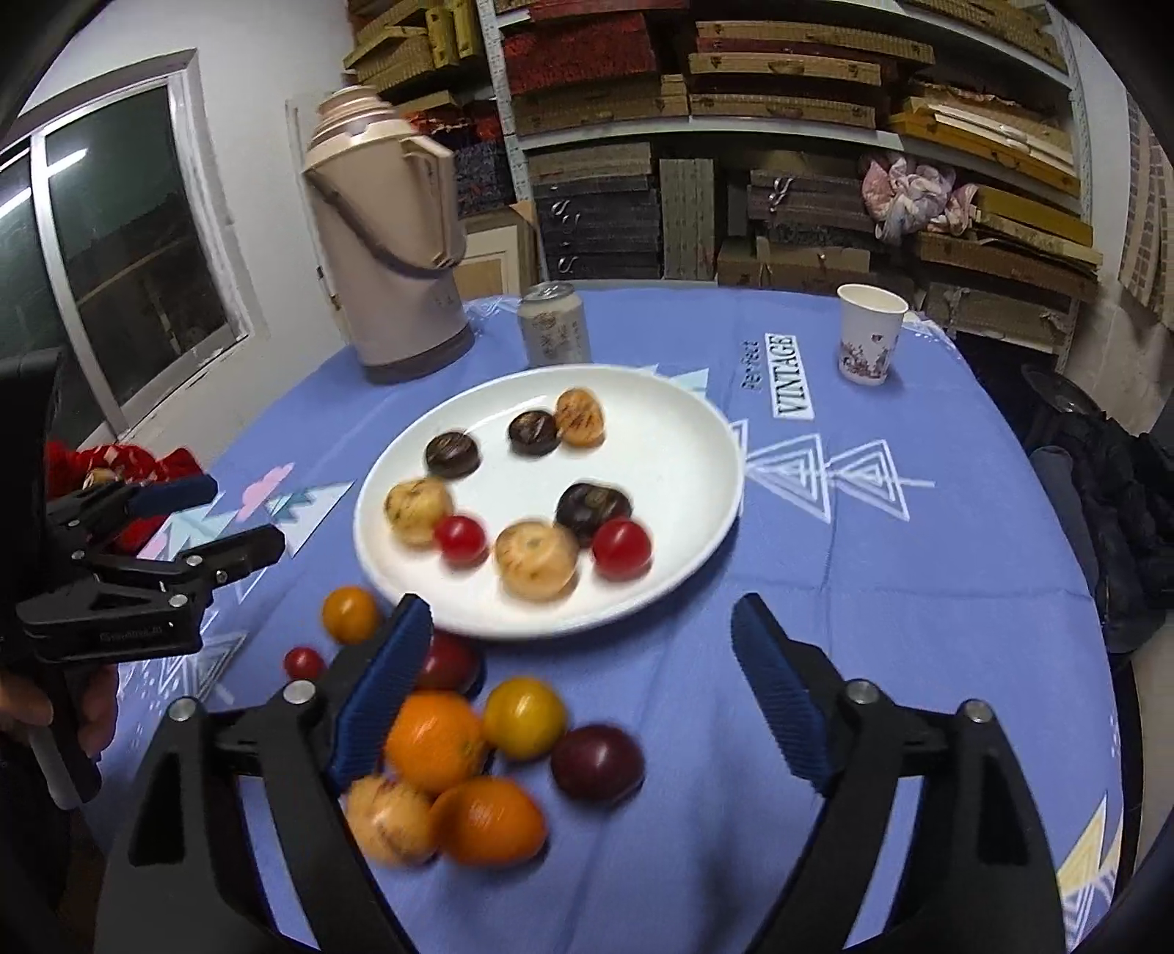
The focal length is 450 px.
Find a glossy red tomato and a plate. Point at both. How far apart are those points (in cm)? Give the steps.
Glossy red tomato: pixel (621, 544), depth ≈ 23.2 cm
Plate: pixel (670, 448), depth ≈ 32.4 cm
Difference across the image ≈ 7.2 cm
Depth difference = 32.4 - 23.2 = 9.2 cm
Total distance = sqrt(difference across the image^2 + depth difference^2) = sqrt(7.2^2 + 9.2^2) = 11.7 cm
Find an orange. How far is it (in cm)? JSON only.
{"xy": [434, 746], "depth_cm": 15.5}
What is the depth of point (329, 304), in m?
1.368
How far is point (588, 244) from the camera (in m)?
1.311
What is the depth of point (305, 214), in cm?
114.8
